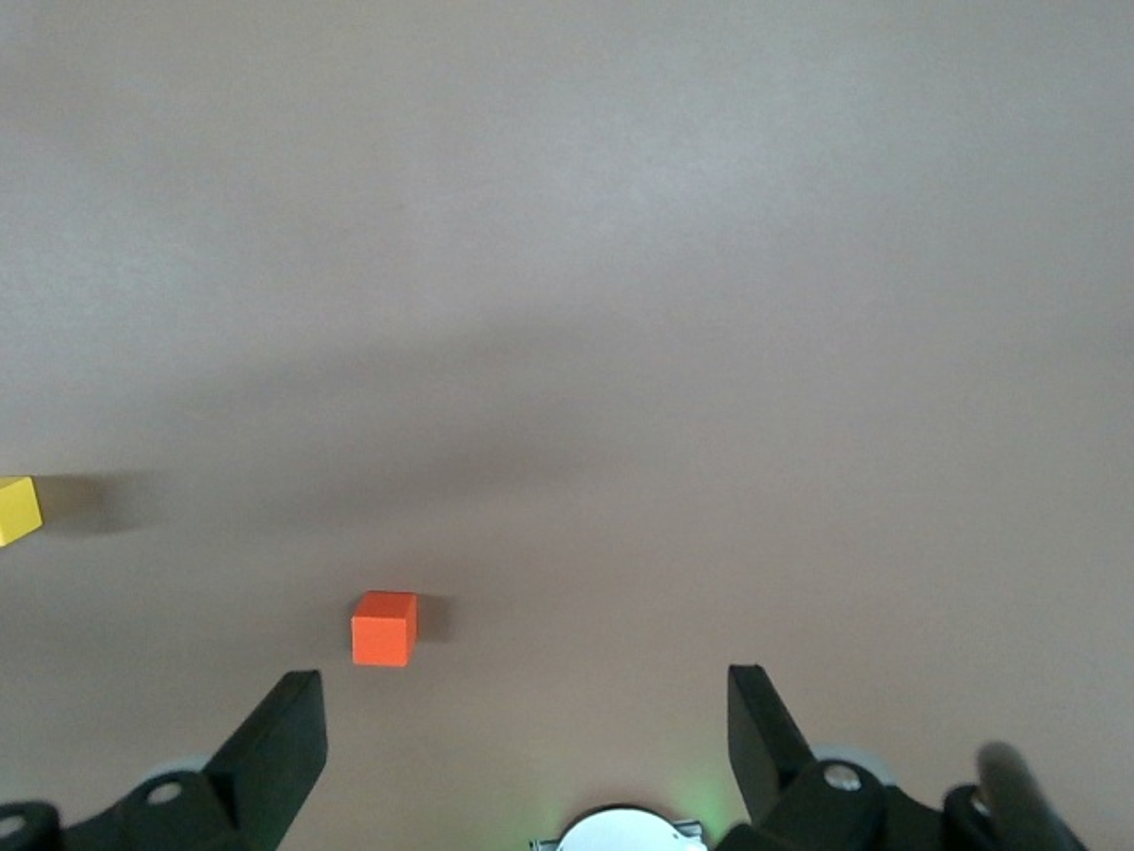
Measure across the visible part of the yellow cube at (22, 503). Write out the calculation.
Physical size ≈ 5.5 cm
Edges: (22, 477), (22, 538)
Size in the image = 538 − 477 = 61 px
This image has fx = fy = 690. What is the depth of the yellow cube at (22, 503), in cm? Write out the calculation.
Distance = focal length × physical size ÷ size in the image = 690 × 5.5 ÷ 61 = 62.2 cm
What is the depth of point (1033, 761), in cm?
72.1
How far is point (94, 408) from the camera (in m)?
0.614
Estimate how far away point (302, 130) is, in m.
0.557
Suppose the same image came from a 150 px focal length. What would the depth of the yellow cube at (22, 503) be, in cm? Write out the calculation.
Distance = focal length × physical size ÷ size in the image = 150 × 5.5 ÷ 61 = 13.5 cm
